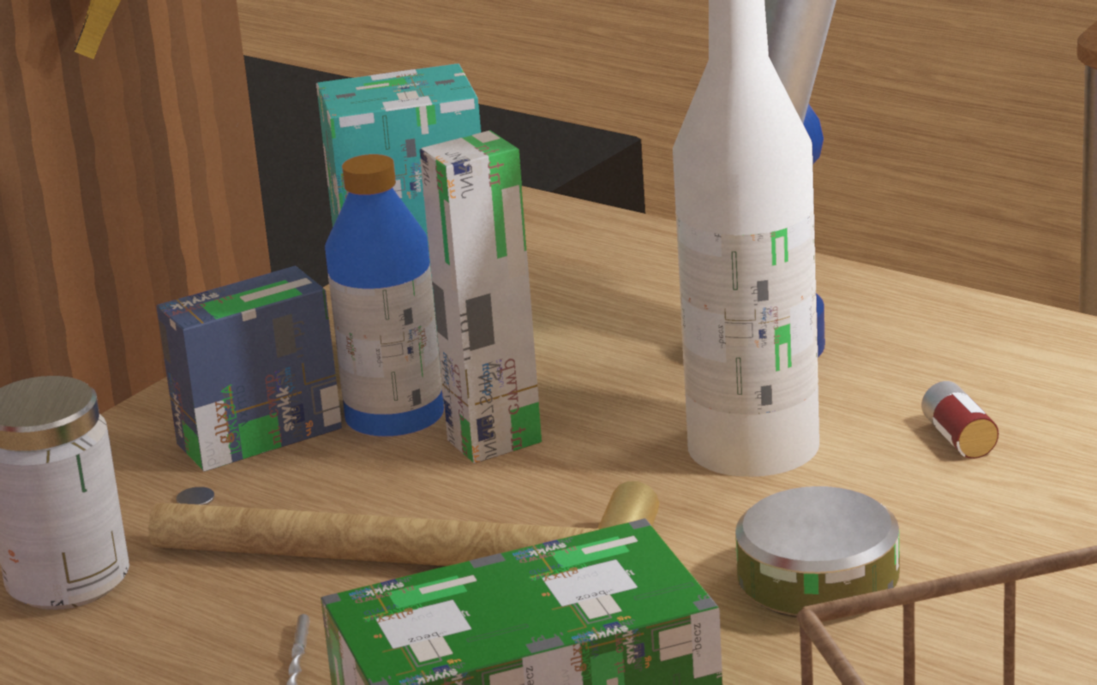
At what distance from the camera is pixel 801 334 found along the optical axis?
1455 millimetres

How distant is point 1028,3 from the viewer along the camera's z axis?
4.26 m

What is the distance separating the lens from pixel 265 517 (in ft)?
4.68

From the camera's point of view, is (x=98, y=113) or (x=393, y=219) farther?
(x=98, y=113)

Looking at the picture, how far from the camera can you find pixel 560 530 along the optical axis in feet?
4.57

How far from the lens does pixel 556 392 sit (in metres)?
1.59

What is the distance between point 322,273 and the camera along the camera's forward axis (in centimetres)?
265.5

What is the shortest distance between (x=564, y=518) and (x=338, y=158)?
26.5 cm

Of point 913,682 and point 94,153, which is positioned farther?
point 94,153

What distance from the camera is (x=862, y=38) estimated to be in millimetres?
4171

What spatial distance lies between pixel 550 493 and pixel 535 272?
0.992 feet

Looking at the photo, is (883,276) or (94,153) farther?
(94,153)

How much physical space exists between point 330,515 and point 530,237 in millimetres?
430

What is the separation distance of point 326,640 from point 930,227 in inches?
91.14

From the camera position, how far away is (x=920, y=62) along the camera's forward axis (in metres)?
4.05

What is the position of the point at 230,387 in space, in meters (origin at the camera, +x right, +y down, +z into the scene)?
(-0.184, 0.026, 1.519)

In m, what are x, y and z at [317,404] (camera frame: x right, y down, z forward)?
(-0.137, 0.037, 1.553)

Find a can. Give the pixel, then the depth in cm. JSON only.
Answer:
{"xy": [815, 548], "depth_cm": 133.8}
